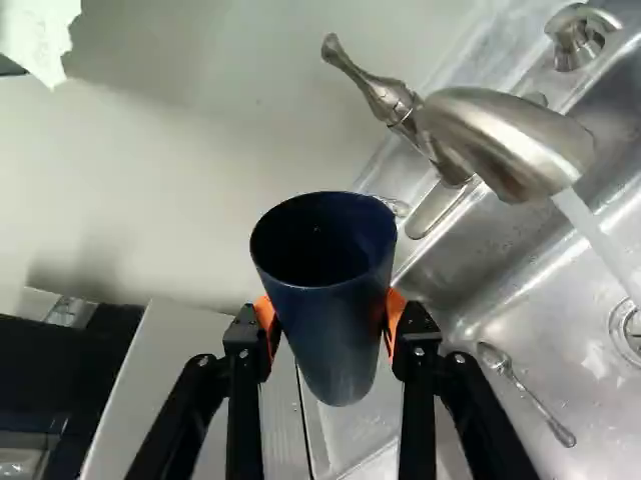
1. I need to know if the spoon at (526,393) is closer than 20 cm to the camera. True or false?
false
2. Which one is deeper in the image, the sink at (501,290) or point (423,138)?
the sink at (501,290)
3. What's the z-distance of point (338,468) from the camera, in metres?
0.359 m
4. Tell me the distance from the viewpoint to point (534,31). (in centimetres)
33.8 cm
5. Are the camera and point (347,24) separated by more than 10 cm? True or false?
true
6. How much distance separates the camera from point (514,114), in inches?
5.1 in
